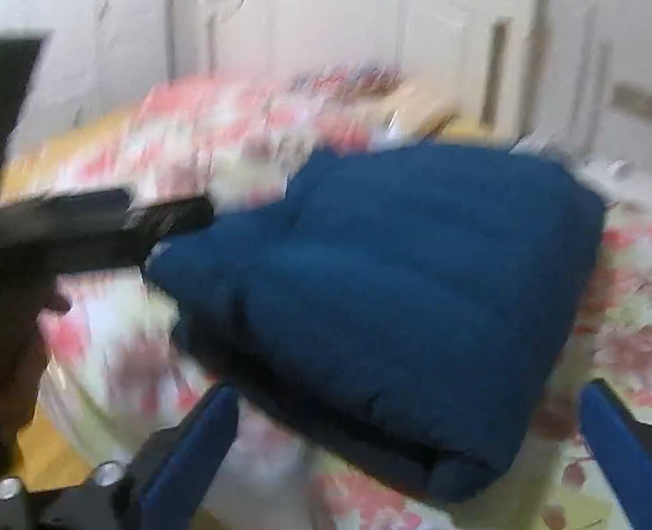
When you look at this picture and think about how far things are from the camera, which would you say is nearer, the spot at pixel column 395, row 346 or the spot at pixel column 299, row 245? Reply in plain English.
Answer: The closer one is the spot at pixel column 395, row 346.
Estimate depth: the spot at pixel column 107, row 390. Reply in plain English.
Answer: It's roughly 29.0 cm from the lens.
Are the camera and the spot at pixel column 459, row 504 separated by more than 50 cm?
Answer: No.
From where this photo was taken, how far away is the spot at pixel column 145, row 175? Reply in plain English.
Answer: The spot at pixel column 145, row 175 sits about 51.9 cm away.
